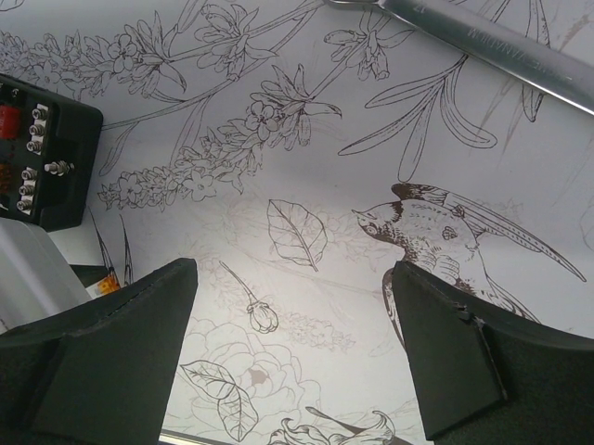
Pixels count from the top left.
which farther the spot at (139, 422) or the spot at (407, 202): spot at (407, 202)
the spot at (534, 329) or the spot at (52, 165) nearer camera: spot at (534, 329)
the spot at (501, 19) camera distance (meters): 0.179
